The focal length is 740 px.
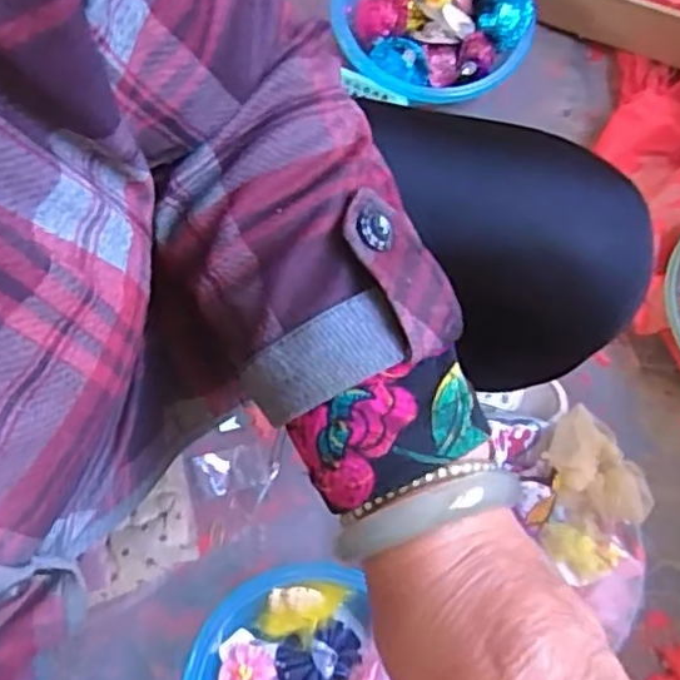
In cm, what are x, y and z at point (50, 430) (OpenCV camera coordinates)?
(-8.8, 2.7, 22.2)

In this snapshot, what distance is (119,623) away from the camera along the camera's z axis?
719 mm

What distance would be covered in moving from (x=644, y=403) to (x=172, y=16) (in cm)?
73.1

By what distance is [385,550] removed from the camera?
0.904 feet

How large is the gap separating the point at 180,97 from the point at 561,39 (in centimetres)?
79.9

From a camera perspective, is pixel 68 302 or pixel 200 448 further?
pixel 200 448

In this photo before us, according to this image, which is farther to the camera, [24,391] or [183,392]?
[183,392]

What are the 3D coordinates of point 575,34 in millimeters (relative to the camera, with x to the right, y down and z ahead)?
(282, -370, 903)

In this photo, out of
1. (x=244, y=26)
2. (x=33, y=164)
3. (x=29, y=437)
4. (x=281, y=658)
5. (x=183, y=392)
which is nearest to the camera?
(x=33, y=164)

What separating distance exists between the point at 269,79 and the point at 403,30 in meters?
0.595

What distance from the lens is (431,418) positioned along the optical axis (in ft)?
0.916

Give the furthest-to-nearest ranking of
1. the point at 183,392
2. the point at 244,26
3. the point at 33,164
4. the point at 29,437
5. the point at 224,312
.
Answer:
1. the point at 183,392
2. the point at 224,312
3. the point at 244,26
4. the point at 29,437
5. the point at 33,164

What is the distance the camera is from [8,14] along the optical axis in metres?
0.152

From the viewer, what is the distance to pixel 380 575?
0.276 metres

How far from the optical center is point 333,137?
0.985 ft

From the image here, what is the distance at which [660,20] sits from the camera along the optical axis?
0.841 metres

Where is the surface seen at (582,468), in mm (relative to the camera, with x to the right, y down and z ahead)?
(216, 114, 697)

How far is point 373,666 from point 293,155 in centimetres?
54.0

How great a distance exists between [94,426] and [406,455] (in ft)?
0.364

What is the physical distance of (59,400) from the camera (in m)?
0.221

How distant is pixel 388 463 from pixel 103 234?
5.11 inches

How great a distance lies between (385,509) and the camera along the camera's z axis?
0.905 ft

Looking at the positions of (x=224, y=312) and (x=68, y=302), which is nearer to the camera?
(x=68, y=302)
